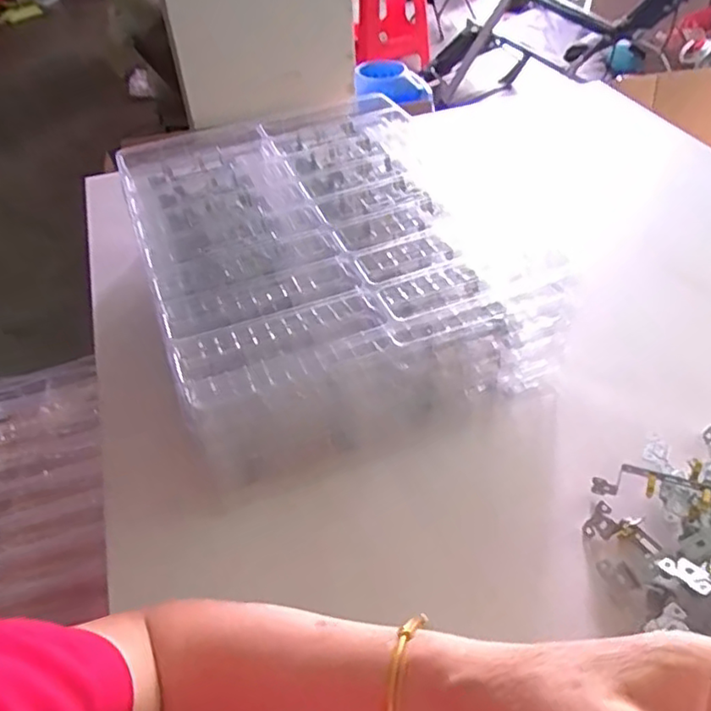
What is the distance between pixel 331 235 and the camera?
0.597m

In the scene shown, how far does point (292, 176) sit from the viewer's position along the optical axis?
69.0 cm

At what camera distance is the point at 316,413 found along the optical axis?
526 millimetres

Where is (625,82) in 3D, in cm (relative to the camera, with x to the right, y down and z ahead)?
(104.4, -105.4, 245.0)

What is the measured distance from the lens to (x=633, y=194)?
1.069m

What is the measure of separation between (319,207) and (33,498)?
54.4 cm

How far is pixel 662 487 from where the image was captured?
0.506 m

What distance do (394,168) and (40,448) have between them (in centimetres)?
62.9

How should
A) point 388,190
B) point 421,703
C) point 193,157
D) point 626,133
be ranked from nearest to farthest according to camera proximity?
1. point 421,703
2. point 388,190
3. point 193,157
4. point 626,133

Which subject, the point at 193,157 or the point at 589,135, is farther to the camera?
the point at 589,135

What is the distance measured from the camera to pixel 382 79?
8.060 feet

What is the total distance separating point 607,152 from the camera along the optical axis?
1153mm

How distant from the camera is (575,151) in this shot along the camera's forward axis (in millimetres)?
1150

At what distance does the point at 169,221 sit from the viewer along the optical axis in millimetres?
695

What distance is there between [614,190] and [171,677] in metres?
1.004

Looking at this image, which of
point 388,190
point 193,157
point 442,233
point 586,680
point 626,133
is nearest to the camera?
point 586,680

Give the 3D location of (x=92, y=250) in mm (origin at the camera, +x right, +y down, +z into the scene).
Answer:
(-426, -169, 1028)

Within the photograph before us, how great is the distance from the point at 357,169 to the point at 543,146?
0.549 meters

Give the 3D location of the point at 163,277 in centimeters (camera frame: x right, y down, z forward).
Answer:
(-17.8, -7.3, 58.8)

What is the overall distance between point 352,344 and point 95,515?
49.4cm

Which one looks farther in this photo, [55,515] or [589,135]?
[589,135]

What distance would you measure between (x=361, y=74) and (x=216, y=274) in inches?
83.59

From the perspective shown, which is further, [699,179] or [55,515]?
[699,179]
